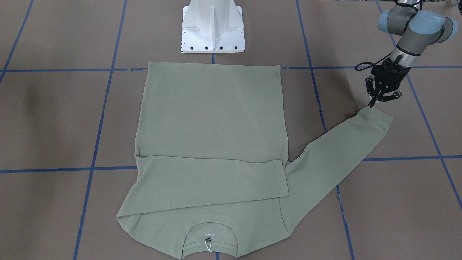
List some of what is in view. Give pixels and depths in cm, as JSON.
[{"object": "green long-sleeve shirt", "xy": [216, 179], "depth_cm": 80.8}]
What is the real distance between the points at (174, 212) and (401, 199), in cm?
73.3
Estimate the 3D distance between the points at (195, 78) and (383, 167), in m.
0.751
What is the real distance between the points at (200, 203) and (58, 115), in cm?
59.6
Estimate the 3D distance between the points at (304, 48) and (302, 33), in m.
0.085
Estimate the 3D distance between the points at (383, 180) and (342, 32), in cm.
67.2
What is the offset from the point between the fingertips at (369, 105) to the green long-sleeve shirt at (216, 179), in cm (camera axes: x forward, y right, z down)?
-12.5, -56.4, 25.1
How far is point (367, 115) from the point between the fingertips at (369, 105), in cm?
3.4
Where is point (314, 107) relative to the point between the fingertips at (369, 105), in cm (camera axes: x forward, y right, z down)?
1.1, -20.3, 0.4
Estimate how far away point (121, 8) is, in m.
1.118
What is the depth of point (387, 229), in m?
0.774
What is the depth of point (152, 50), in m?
1.019
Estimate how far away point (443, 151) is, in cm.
88.9
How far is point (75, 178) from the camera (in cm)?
79.4
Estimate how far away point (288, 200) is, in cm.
78.9
